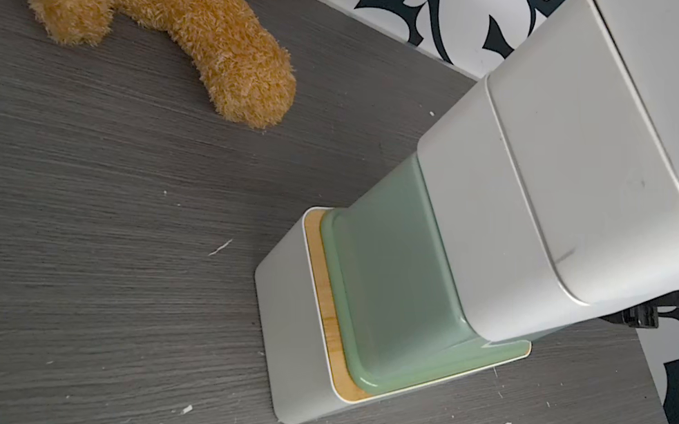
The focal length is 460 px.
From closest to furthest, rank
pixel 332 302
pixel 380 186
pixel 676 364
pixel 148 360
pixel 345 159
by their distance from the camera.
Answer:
1. pixel 380 186
2. pixel 332 302
3. pixel 148 360
4. pixel 345 159
5. pixel 676 364

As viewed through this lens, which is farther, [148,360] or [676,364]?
[676,364]

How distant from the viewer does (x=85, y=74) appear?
41.2 cm

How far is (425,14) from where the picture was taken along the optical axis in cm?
68.9

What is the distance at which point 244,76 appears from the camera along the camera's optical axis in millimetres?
382

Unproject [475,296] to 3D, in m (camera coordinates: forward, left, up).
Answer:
(0.221, -0.069, -0.039)

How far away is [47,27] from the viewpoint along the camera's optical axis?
0.380 m

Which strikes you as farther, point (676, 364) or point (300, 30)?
point (676, 364)

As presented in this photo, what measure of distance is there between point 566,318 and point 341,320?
5.82 inches

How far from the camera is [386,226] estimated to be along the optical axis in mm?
281

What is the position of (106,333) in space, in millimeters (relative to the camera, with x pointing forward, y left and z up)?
(336, 146, -75)

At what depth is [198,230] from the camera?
399mm

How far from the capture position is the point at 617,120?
165 millimetres

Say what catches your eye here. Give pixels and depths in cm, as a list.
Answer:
- desk [45, 265]: 33.9 cm

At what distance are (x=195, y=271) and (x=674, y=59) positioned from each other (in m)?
0.338

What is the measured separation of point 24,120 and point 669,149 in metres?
0.401

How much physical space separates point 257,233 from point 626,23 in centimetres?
32.4

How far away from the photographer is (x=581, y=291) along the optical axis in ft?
0.587
